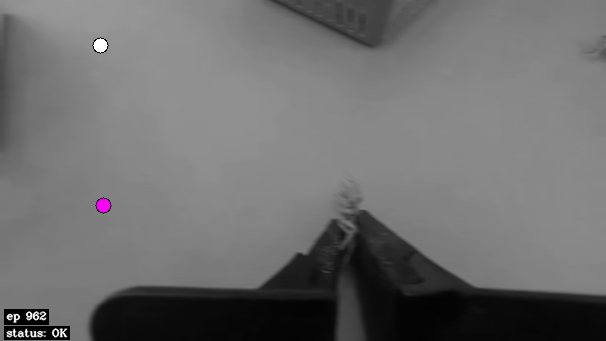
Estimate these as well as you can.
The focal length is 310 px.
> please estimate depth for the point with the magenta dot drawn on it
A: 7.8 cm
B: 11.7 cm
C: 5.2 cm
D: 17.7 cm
B
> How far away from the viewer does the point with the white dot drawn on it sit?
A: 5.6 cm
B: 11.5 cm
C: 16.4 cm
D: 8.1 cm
C
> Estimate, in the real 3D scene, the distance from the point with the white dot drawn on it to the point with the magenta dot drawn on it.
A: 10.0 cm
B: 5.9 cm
A
